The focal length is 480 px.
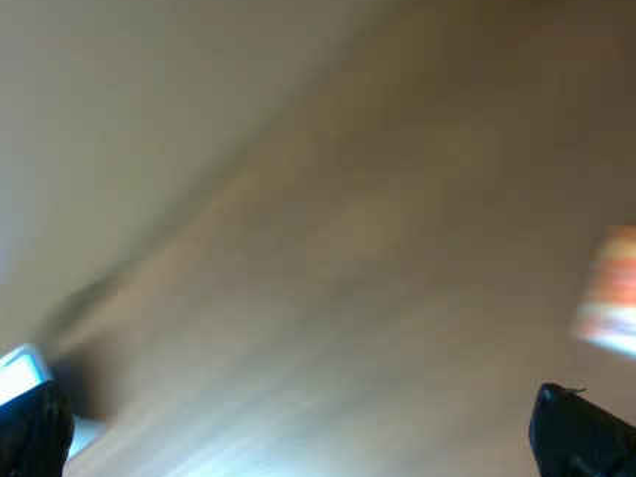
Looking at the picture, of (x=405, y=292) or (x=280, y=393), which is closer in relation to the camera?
(x=405, y=292)

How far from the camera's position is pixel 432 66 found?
43.5cm

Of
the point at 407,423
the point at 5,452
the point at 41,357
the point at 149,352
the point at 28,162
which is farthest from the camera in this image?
the point at 41,357

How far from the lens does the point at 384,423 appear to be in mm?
376

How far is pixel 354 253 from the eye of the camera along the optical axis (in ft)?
1.409

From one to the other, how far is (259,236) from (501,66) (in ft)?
0.894

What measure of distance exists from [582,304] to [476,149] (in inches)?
5.63

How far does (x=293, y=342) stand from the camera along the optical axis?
1.441 feet

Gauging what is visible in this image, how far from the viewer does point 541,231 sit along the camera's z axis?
1.151 ft

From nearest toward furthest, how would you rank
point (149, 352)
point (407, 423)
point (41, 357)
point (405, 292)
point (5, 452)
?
point (5, 452)
point (407, 423)
point (405, 292)
point (149, 352)
point (41, 357)

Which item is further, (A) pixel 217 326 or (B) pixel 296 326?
(A) pixel 217 326

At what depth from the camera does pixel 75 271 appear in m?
0.560

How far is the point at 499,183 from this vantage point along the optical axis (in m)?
0.375

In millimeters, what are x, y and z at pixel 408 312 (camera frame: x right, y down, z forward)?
(72, 60, 388)

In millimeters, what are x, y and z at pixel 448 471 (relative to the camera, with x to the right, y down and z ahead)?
(92, 165, 342)

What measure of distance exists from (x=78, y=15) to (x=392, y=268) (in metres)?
0.321

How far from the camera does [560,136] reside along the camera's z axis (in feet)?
1.181

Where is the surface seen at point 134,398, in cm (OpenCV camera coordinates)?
(-20.7, 18.0, 53.3)

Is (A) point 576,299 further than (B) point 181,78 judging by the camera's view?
No

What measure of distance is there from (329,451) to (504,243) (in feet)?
0.711

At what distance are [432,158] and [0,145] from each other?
37.3 centimetres

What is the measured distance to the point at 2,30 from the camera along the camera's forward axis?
34.1 centimetres

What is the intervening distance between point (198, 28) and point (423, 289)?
294 millimetres
